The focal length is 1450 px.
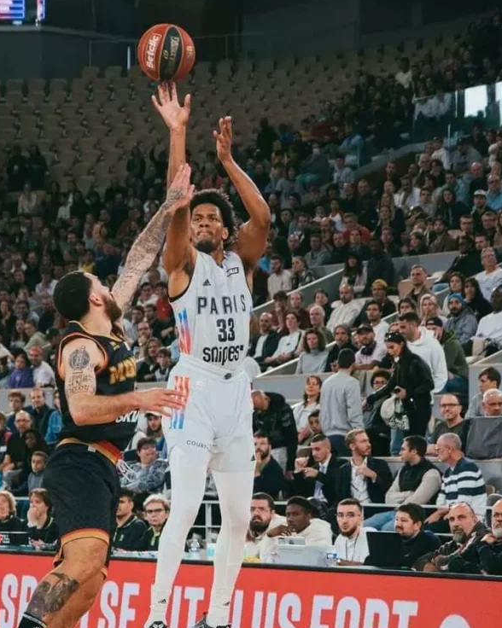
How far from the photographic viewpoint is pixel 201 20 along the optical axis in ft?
111

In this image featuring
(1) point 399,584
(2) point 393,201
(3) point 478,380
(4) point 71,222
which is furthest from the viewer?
(4) point 71,222

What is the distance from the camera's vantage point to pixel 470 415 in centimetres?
1335

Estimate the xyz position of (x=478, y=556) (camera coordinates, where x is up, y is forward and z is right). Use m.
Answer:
(-1.73, 10.36, 1.62)

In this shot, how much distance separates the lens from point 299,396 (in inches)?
641

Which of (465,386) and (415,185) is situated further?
(415,185)

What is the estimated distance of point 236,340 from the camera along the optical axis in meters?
7.85

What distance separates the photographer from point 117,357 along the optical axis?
23.1 ft

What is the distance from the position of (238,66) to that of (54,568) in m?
23.7

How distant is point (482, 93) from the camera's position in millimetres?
19552

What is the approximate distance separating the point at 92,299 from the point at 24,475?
931 cm

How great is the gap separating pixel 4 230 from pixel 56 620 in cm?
1984

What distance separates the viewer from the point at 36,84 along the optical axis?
31.3 metres

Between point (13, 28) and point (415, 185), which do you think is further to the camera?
point (13, 28)

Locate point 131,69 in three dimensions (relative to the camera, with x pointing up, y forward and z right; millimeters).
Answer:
(5248, 31172, -2557)

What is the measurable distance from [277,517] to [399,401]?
2.09 metres

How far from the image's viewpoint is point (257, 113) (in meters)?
28.2

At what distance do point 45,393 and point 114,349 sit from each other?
11226mm

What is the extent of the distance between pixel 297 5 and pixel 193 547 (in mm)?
21677

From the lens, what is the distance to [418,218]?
1851 centimetres

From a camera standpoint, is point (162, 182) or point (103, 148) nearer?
point (162, 182)

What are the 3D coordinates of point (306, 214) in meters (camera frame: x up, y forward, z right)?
(1.43, 20.95, 0.80)

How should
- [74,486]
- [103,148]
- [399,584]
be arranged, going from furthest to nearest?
[103,148] → [399,584] → [74,486]
